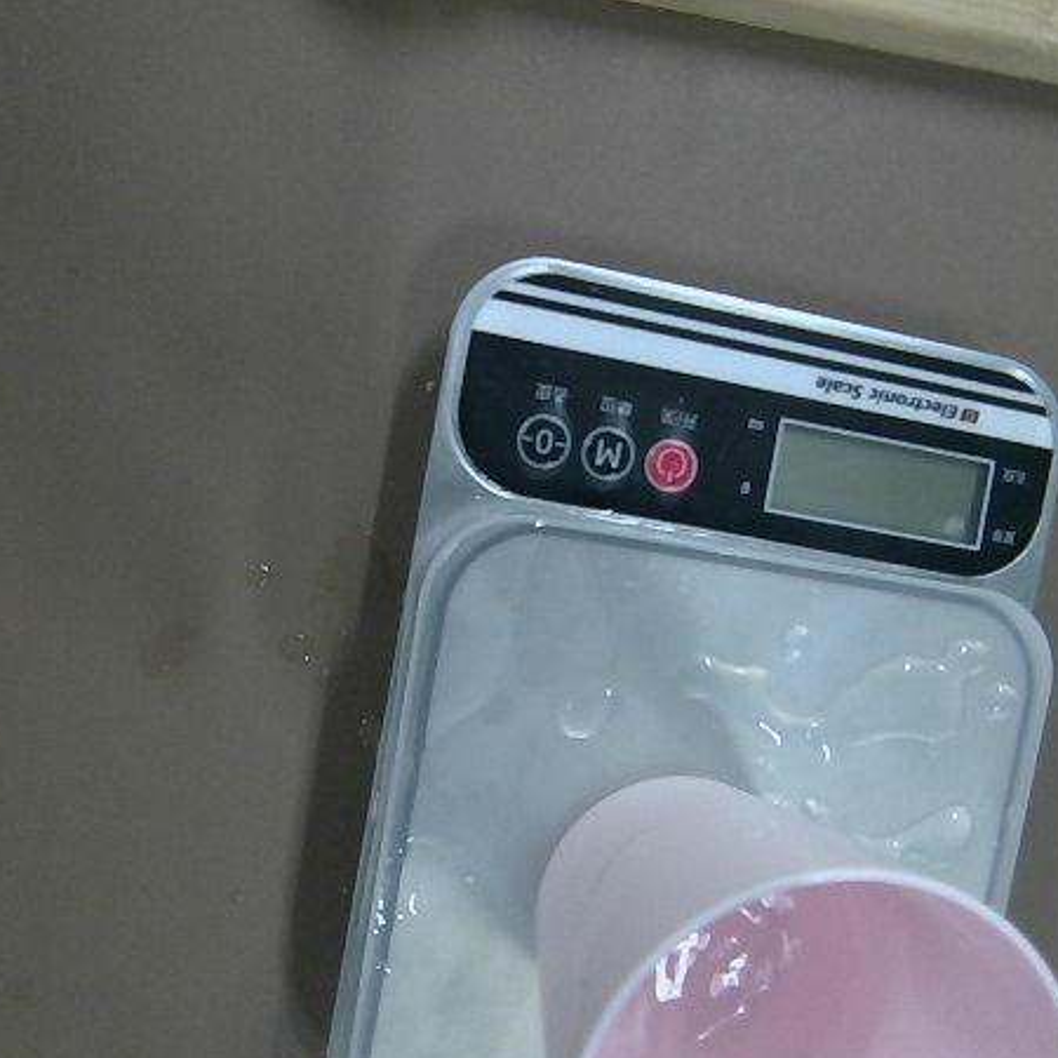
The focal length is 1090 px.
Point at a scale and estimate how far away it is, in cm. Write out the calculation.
Pixel: (732, 537)
Endpoints: (393, 683), (1028, 789)
Size in pixels = √((1028 − 393)² + (789 − 683)²) = 644 px
True size ≈ 14.5 cm
Depth = focal length × true size ÷ size in pixels = 1090 × 14.5 ÷ 644 = 24.5 cm
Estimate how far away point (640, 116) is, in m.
0.256
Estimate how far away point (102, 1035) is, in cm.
25.5
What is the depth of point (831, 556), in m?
0.242
